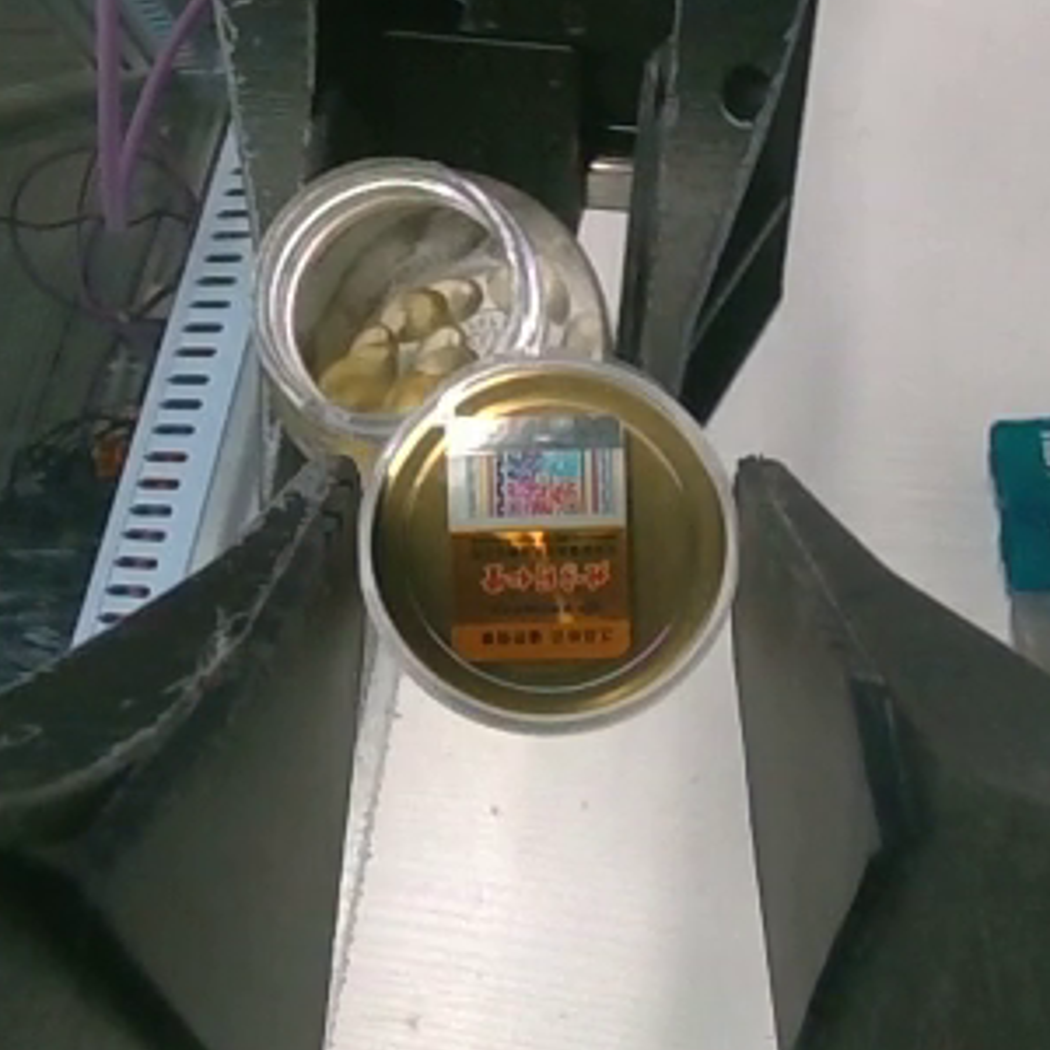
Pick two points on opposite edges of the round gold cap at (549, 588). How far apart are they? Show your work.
True size: about 3.7 cm
Endpoints: (549, 362), (549, 729)
Apparent size = 729 - 362 = 367 px
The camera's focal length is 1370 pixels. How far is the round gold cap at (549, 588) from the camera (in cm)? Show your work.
Distance from the camera = focal length * true size / apparent size = 1370 * 3.7 / 367 = 13.8 cm
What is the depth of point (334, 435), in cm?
17.8
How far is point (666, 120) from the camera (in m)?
0.212
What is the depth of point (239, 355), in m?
0.545
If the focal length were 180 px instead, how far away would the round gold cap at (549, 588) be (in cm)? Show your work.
Distance from the camera = focal length * true size / apparent size = 180 * 3.7 / 367 = 1.8 cm
